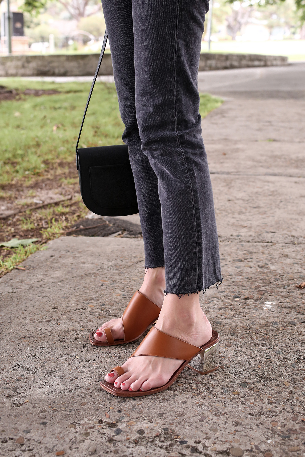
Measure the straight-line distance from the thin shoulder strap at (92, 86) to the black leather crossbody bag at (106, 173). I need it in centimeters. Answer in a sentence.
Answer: The thin shoulder strap at (92, 86) and the black leather crossbody bag at (106, 173) are 17.8 centimeters apart.
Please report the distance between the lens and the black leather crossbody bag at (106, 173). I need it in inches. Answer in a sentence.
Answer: The black leather crossbody bag at (106, 173) is at a depth of 50.1 inches.
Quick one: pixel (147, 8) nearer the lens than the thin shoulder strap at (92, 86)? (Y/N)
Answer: Y
